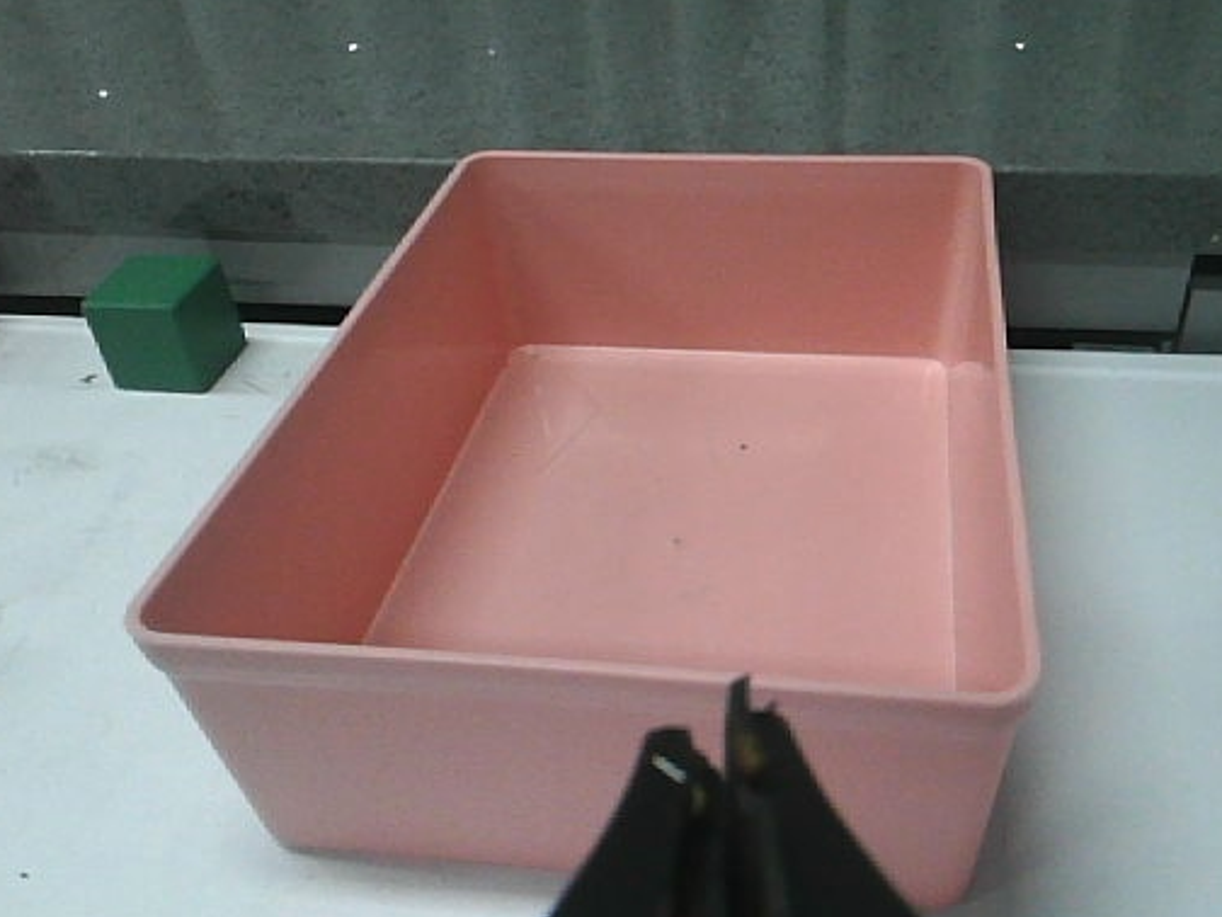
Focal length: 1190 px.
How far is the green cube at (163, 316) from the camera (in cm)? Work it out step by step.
True span ~ 7.6 cm
Edges: (138, 254), (193, 392)
Span in the image = sqrt((193 - 138)**2 + (392 - 254)**2) = 149 px
Distance = focal length * true span / span in the image = 1190 * 7.6 / 149 = 60.7 cm
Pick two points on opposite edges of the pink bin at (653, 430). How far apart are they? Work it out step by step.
True span ~ 23.7 cm
Edges: (198, 522), (1025, 532)
Span in the image = sqrt((1025 - 198)**2 + (532 - 522)**2) = 827 px
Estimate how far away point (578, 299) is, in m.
0.59
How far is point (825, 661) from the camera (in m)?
0.43
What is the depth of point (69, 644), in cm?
46.1
